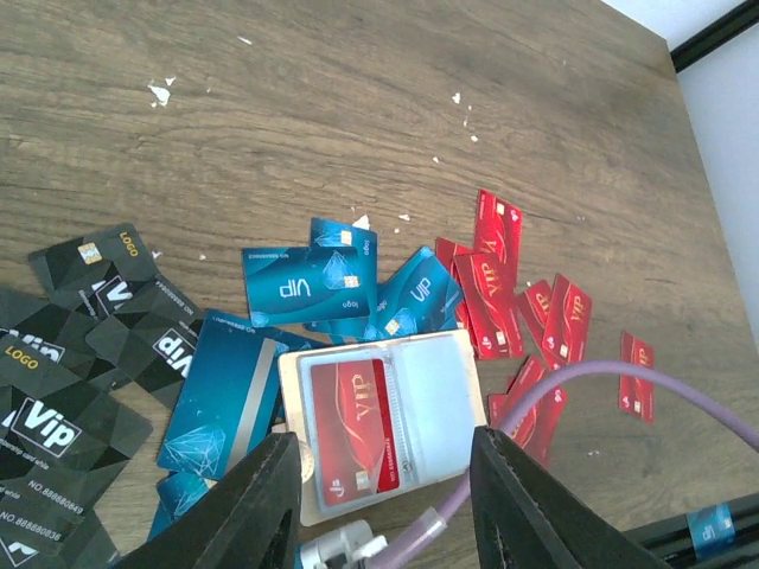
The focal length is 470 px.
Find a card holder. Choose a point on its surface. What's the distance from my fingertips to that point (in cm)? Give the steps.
Where the fingertips would meet: pixel (387, 457), depth ~ 9.5 cm
Card holder: pixel (439, 391), depth ~ 34.3 cm
Forward = object depth - fingertip depth = 34.3 - 9.5 = 24.8 cm
Right of the fingertips ~ 4.0 cm
Down from the fingertips ~ 4.1 cm
Distance = sqrt(forward**2 + right**2 + down**2) = sqrt(24.8**2 + 4.0**2 + 4.1**2) = 25.5 cm
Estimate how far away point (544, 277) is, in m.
0.451
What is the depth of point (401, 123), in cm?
41.1
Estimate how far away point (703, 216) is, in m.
0.665
